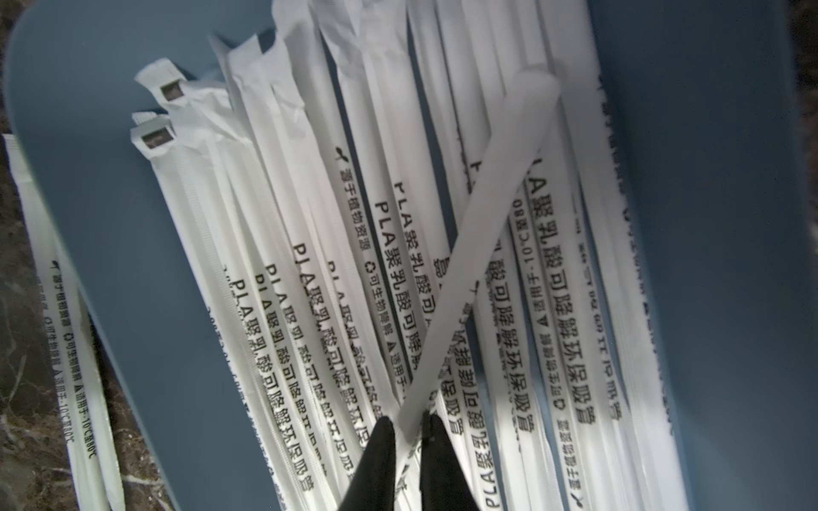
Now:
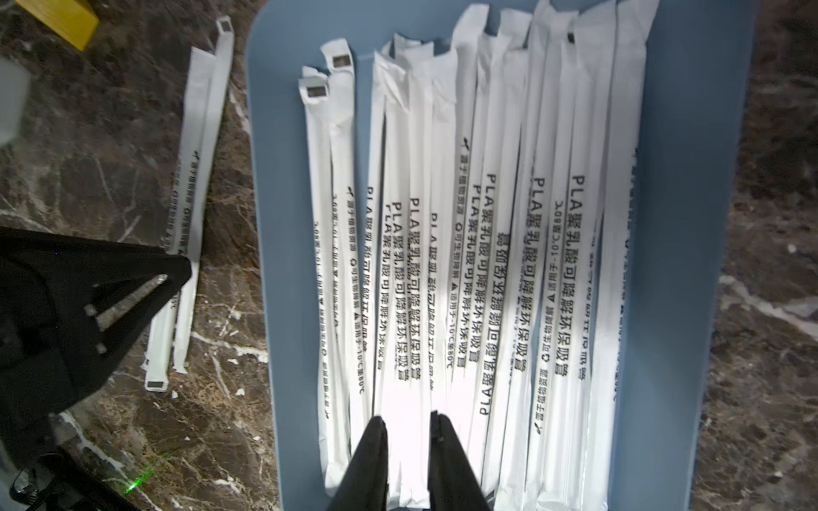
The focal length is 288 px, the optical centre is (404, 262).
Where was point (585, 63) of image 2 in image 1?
out of view
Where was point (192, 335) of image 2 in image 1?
[126, 480]
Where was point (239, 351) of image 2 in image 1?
hidden
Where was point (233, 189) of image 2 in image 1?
hidden
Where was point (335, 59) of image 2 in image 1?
[165, 90]
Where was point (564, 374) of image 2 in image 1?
[591, 421]
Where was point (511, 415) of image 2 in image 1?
[535, 493]
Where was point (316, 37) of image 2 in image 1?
[117, 68]
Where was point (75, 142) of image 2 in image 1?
out of view
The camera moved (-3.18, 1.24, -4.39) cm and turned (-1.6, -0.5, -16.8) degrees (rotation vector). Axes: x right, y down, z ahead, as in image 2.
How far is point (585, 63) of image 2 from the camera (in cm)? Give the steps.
Same point in image 1: out of view, so can't triangulate
Estimated depth ≈ 12.5 cm
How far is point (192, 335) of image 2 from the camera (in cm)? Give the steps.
Same point in image 1: (126, 480)
Lens distortion: small, but non-square pixels can throw off triangulation
Estimated depth ≈ 22.3 cm
